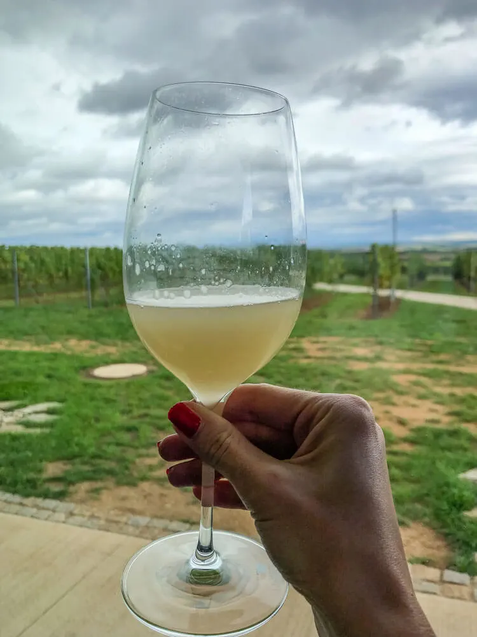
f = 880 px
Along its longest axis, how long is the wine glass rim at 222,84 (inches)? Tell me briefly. 2.4 inches or so.
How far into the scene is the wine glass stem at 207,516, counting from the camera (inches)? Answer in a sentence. Its depth is about 17.1 inches.
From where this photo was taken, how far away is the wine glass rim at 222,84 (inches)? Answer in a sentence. The depth is 15.3 inches.
